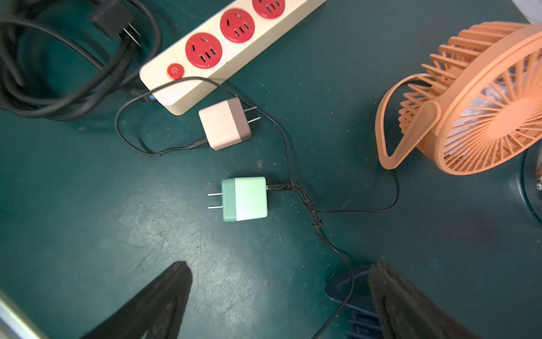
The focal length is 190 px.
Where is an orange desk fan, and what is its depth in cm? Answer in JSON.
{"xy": [483, 96], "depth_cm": 15.0}
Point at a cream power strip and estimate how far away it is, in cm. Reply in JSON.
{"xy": [234, 35], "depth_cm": 20.9}
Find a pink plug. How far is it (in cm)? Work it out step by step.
Position in the image: (224, 125)
Opposite edges: (204, 131), (245, 116)
Size in the image = sqrt((245 - 204)^2 + (131 - 116)^2) = 44 px
Physical size: about 4.4 cm
Depth = focal length * physical size / size in the image = 190 * 4.4 / 44 = 19.0 cm
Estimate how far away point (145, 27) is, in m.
0.225
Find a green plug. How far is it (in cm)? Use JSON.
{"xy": [244, 198], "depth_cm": 19.6}
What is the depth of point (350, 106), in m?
0.256
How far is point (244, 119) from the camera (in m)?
0.204
